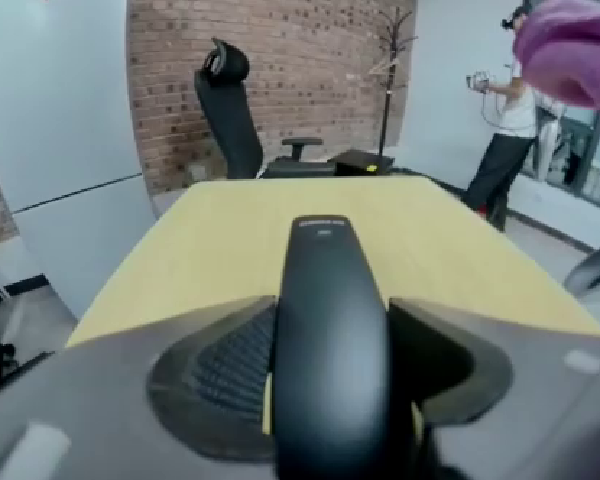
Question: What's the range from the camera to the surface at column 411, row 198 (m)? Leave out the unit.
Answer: 0.415

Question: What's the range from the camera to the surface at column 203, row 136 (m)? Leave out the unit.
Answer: 1.197

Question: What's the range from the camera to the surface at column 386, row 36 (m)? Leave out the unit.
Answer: 1.396

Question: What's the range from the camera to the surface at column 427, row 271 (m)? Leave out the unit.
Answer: 0.253

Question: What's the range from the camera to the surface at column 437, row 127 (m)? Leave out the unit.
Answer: 1.888

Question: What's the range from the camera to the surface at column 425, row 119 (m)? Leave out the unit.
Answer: 1.946

